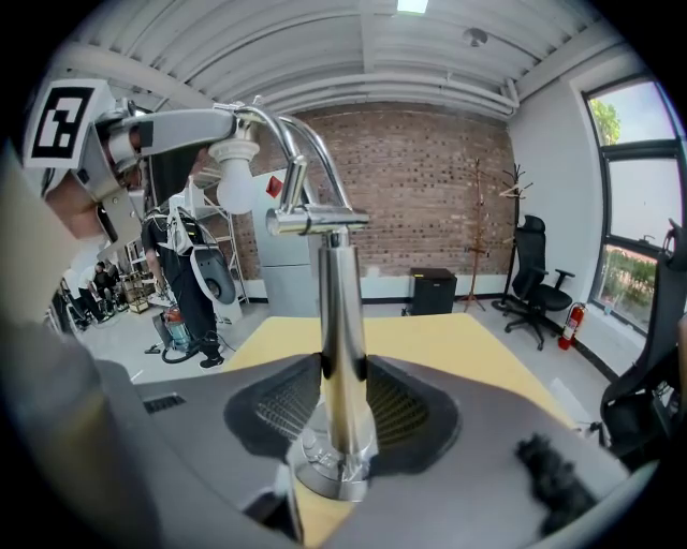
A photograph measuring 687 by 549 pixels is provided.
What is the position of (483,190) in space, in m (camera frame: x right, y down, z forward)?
(1.690, -1.070, 1.506)

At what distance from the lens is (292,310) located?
1.549m

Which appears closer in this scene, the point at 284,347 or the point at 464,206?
the point at 284,347

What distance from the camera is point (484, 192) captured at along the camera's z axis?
1511mm

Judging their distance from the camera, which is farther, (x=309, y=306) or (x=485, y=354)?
(x=309, y=306)

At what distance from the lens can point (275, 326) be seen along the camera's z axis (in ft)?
1.379

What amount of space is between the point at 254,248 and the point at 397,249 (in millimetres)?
1897

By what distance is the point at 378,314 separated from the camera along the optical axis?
71.46 inches

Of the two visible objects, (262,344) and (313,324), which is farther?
(313,324)

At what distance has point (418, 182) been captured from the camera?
5.252 feet

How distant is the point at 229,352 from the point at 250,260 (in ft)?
4.285

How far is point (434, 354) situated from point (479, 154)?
246.0 centimetres

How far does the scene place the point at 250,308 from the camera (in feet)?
6.820

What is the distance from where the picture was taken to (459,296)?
76.57 inches

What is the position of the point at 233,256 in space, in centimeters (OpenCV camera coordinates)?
(-157.2, -26.7, 194.3)

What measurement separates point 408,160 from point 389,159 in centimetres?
22.3

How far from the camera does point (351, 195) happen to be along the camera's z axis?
1.728 metres

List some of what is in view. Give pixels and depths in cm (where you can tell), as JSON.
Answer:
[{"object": "white bulb", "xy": [236, 186]}, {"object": "lamp pole", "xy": [340, 323]}, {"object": "yellow table", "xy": [430, 342], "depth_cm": 33.7}]
